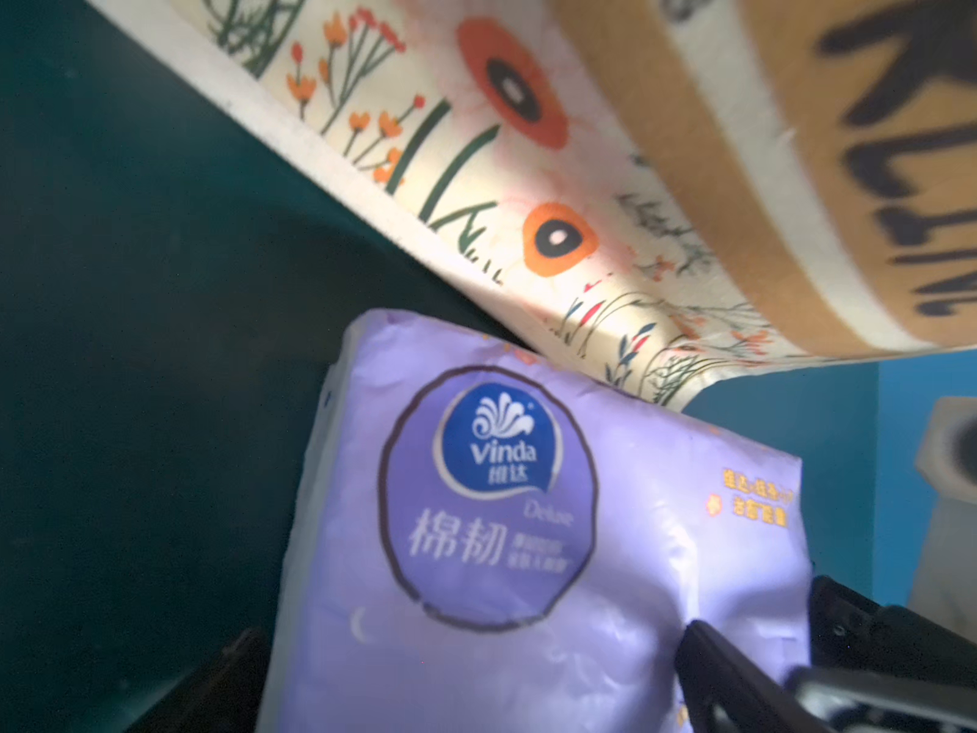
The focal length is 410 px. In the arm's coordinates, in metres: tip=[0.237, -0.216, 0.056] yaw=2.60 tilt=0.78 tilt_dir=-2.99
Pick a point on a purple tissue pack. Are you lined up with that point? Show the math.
Purple tissue pack: at (526, 520)
Spot straight below the gripper: (478, 610)
Error right in the image ≈ 0.002 m
Error up in the image ≈ 0.023 m
Image right, in the arm's axes = (cos(yaw), sin(yaw)) = (cos(2.60), sin(2.60)) = (-0.857, 0.516)
Image up, in the arm's axes = (-sin(yaw), cos(yaw)) = (-0.516, -0.857)
Move = error right * image right + error up * image up = 0.002 * (-0.857, 0.516) + 0.023 * (-0.516, -0.857) = (-0.014, -0.019) m
Target = tip + move = (0.237, -0.216) + (-0.014, -0.019) = (0.223, -0.235) m
Distance to move = sqrt((-0.014)^2 + (-0.019)^2) = 0.024 m
Lined up (within 0.02 m)? 0.024 >= 0.02, so no
